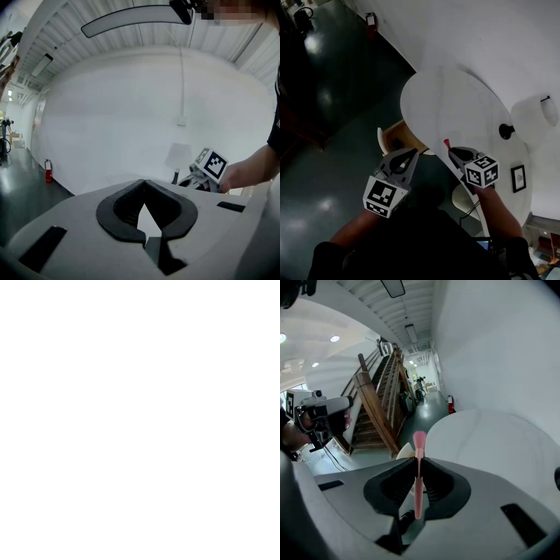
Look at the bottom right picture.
Can you tell me whether the wooden staircase located at 379,406 or the brush handle located at 419,480 is closer to the camera? Answer in a sentence.

Of the wooden staircase located at 379,406 and the brush handle located at 419,480, nearest the camera position is the brush handle.

Can you tell me whether the surface at 365,383 or the surface at 402,440 is closer to the camera? Answer in a sentence.

Of the surface at 365,383 and the surface at 402,440, nearest the camera position is the surface at 365,383.

Can you tell me whether the surface at 401,392 or the surface at 429,432 is closer to the camera? Answer in a sentence.

Of the surface at 401,392 and the surface at 429,432, nearest the camera position is the surface at 429,432.

Can you tell me whether the surface at 410,385 or the surface at 399,358 is closer to the camera? Answer in a sentence.

Of the surface at 410,385 and the surface at 399,358, nearest the camera position is the surface at 399,358.

Could you estimate how far the surface at 383,399 is from the camera? No need to be exact. Answer in a sentence.

The camera is separated from the surface at 383,399 by 4 ft.

How far do you reckon the brush handle located at 419,480 is from the wooden staircase located at 379,406? No need to be exact. Answer in a sentence.

The straight-line distance between the brush handle located at 419,480 and the wooden staircase located at 379,406 is 3 ft.

Report the point-to-point distance between the surface at 402,440 and the surface at 429,432. No need to be exact. Answer in a sentence.

Between the surface at 402,440 and the surface at 429,432, the distance is 4 ft.

distance the surface at 399,358 and the surface at 410,385
No need to be exact. Answer in a sentence.

The straight-line distance between the surface at 399,358 and the surface at 410,385 is 3 ft.

